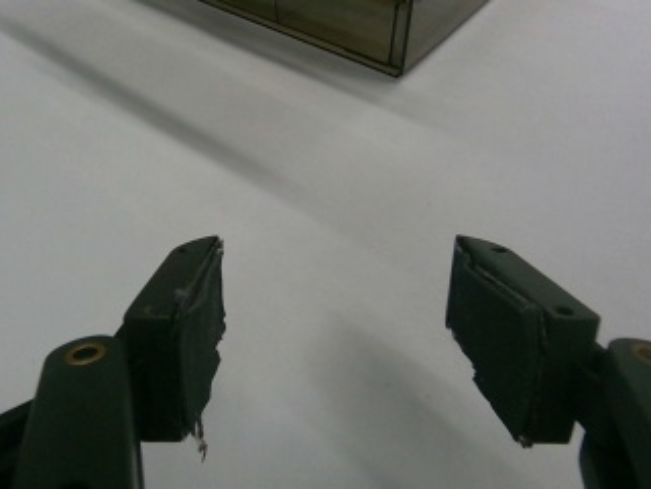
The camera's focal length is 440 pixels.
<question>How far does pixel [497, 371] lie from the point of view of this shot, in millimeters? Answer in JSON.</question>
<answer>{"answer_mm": 82}</answer>
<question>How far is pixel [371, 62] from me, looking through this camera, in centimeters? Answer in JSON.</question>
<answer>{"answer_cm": 21.7}</answer>
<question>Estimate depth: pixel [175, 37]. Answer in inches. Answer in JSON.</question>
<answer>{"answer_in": 9.6}</answer>
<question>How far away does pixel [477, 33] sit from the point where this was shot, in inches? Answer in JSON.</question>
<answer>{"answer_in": 9.4}</answer>
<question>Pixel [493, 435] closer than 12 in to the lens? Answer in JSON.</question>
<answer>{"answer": true}</answer>
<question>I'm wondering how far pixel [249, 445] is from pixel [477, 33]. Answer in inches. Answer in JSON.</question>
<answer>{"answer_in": 8.9}</answer>
